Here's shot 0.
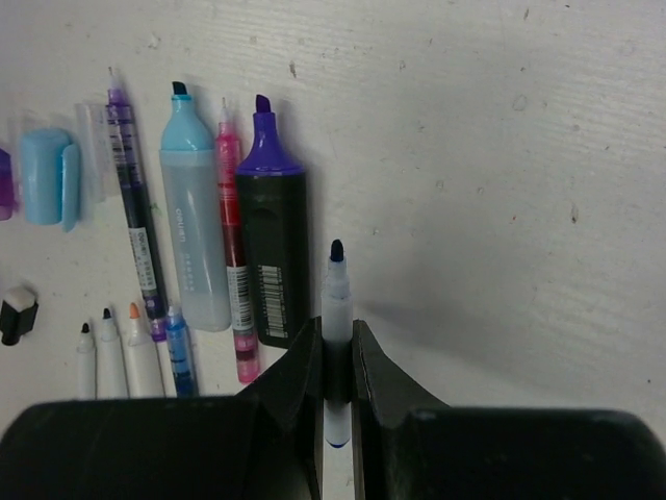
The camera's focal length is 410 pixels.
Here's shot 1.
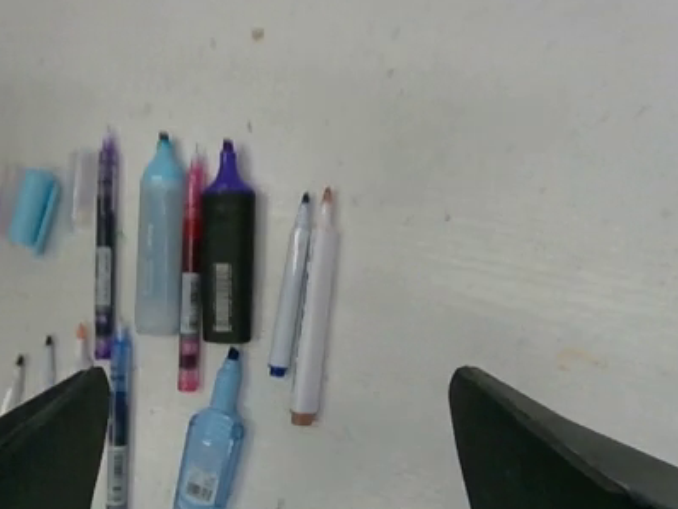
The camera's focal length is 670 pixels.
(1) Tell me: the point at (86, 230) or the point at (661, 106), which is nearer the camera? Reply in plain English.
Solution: In the comparison between the point at (86, 230) and the point at (661, 106), the closer to the camera is the point at (661, 106).
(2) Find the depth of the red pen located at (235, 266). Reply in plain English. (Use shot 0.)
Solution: The image puts the red pen located at (235, 266) at a depth of 16.8cm.
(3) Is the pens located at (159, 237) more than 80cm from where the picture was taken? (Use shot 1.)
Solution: nope
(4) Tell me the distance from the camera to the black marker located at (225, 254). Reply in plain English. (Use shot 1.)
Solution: Seen from the camera, the black marker located at (225, 254) lies at a depth of 31.6cm.
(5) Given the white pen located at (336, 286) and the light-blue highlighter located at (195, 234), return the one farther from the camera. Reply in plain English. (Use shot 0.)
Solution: Of the pair the white pen located at (336, 286) and the light-blue highlighter located at (195, 234), the one farther out is the light-blue highlighter.
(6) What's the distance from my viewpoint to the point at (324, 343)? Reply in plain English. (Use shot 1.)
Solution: From where the picture was taken, the point at (324, 343) is about 31.7cm away.
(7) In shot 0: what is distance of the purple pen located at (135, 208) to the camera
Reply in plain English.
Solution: Looking through the camera, the purple pen located at (135, 208) is about 17.6cm away.
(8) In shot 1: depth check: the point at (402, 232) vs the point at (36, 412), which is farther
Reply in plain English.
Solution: Comparing the point at (402, 232) with the point at (36, 412), the object at greater depth is the point at (402, 232).
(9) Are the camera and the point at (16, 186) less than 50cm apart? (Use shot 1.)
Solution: yep
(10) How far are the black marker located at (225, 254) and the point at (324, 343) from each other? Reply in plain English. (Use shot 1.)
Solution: The estimated distance from the point at (324, 343) to the black marker located at (225, 254) is 6.3cm.
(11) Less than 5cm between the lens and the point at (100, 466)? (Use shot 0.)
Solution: yep
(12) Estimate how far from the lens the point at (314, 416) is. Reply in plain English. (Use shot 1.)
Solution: The distance from the camera to the point at (314, 416) comes out to 31.2cm.
